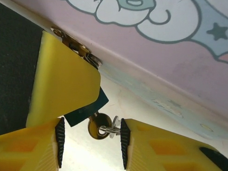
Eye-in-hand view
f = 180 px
alignment offset from the gripper axis to the padlock near (x=86, y=110) (inches; positive means right and up): (-0.1, +0.3)
the padlock near (x=86, y=110) depth (inches): 3.7
